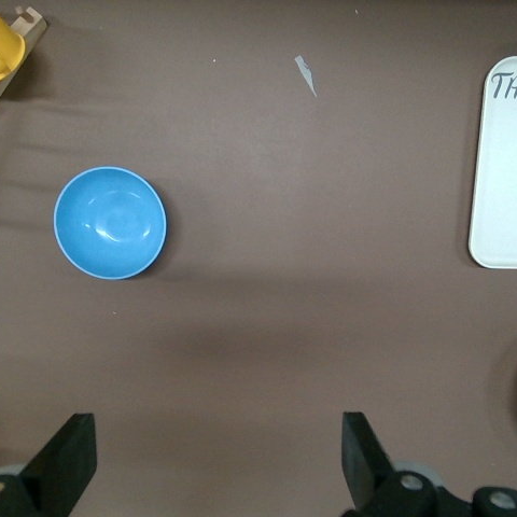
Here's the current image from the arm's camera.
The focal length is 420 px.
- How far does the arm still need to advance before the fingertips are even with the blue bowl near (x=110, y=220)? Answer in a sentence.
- In the pointing direction, the distance still to close between the jaws and the blue bowl near (x=110, y=220) is 37.9 cm.
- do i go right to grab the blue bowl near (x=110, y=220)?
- no
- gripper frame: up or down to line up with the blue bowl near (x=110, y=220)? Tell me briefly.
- Move up.
